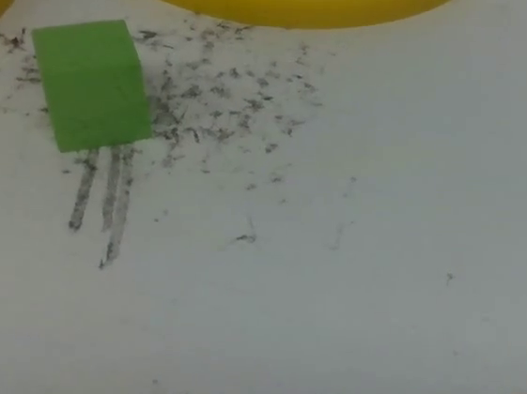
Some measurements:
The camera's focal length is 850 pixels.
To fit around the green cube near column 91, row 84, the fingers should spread 0.03 m.
